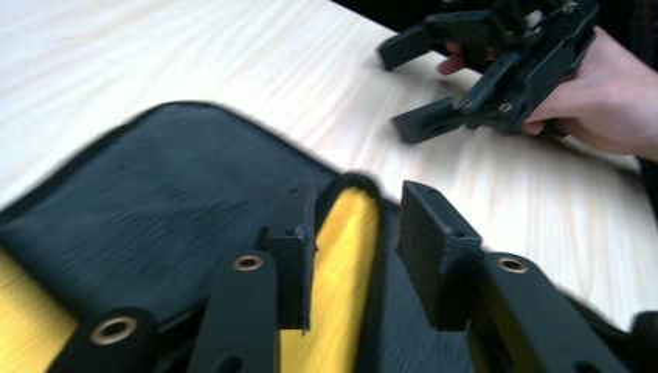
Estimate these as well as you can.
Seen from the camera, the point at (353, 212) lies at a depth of 189 millimeters.
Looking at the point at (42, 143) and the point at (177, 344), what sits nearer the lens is the point at (177, 344).
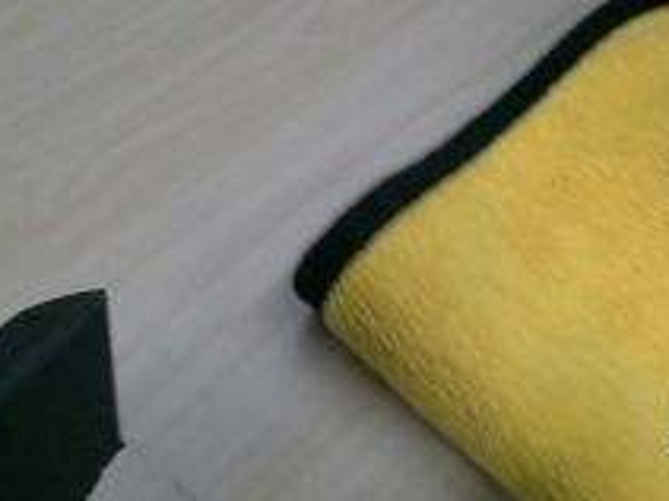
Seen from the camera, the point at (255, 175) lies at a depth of 192 millimeters.
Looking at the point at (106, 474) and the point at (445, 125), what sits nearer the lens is the point at (106, 474).
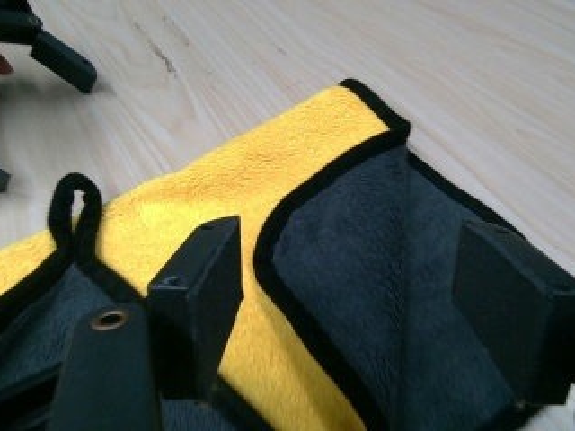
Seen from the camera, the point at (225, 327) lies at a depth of 87 millimeters.
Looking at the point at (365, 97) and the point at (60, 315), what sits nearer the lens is the point at (60, 315).
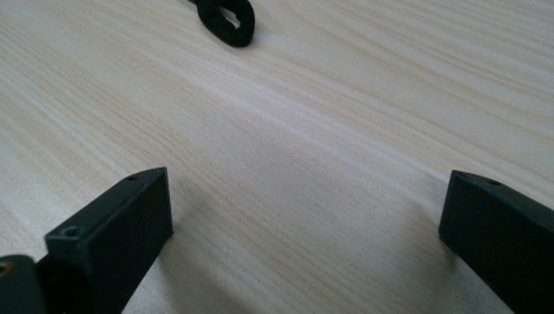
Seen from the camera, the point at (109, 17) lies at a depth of 147 millimeters.
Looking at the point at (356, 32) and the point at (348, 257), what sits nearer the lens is the point at (348, 257).
